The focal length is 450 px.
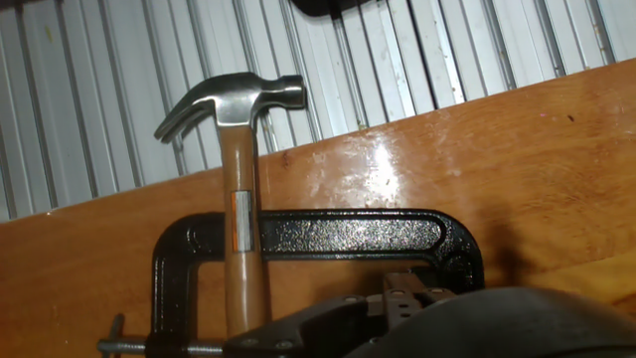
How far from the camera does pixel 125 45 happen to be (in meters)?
0.451

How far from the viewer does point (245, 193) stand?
15.49 inches

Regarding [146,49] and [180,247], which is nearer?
[180,247]

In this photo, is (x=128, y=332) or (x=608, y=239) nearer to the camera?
(x=608, y=239)

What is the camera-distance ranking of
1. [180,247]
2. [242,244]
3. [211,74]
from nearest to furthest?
[242,244] < [180,247] < [211,74]

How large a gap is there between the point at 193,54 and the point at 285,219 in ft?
0.617

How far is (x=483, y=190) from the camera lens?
0.407 meters

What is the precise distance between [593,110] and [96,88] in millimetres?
471

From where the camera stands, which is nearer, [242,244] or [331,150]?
[242,244]

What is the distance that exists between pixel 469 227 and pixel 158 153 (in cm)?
30.4

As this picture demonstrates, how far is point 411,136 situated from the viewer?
1.365 ft

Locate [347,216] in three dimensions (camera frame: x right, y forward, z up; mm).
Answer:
(21, 406, -32)

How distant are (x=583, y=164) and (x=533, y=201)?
2.15 inches

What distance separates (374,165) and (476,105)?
0.108 m

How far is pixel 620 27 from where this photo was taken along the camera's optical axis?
406 mm

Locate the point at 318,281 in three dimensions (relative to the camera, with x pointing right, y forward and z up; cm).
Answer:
(-0.5, 41.7, -9.3)

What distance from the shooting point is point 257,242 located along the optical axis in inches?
15.46

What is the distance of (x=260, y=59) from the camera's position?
437 mm

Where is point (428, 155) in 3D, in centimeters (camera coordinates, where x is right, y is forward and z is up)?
(9.6, 41.3, 2.4)

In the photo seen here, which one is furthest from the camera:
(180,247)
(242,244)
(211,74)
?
(211,74)

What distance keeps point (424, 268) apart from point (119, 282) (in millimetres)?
289

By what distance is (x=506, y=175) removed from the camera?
1.332ft

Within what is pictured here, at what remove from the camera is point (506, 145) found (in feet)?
1.337
